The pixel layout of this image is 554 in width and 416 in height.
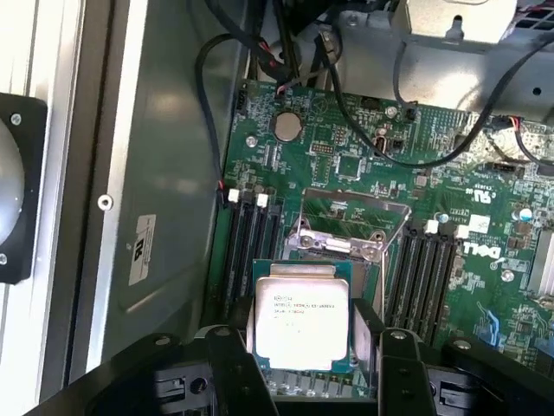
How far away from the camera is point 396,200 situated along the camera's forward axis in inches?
9.56

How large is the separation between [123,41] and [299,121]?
6.09 inches

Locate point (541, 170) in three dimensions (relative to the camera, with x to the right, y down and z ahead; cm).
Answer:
(18.2, -2.9, 23.1)

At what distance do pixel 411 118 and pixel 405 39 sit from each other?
69 mm

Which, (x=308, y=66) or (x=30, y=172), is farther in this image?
(x=30, y=172)

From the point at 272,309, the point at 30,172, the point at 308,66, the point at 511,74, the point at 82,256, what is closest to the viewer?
the point at 82,256

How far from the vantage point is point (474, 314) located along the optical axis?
9.53 inches

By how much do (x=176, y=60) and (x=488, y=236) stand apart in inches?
9.00

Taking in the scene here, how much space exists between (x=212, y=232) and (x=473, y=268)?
0.625ft

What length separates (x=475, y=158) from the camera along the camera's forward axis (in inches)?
9.25

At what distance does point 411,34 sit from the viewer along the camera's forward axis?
0.517 feet

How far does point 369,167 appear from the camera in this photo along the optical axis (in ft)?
0.798

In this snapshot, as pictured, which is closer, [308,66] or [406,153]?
[406,153]

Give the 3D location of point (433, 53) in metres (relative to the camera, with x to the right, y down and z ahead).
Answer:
(0.115, -0.116, 0.248)

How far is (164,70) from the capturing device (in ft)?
0.448

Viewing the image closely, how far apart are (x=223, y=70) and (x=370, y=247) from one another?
0.503ft

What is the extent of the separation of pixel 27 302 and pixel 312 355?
0.289 meters

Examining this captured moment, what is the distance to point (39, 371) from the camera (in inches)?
4.36

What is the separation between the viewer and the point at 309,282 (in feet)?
0.463

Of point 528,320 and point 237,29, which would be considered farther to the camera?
point 528,320

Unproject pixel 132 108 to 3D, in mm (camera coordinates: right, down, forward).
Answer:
(-44, -31, 103)

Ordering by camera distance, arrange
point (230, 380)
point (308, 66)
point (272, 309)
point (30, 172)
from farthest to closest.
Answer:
1. point (30, 172)
2. point (308, 66)
3. point (272, 309)
4. point (230, 380)

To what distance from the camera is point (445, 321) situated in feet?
0.803
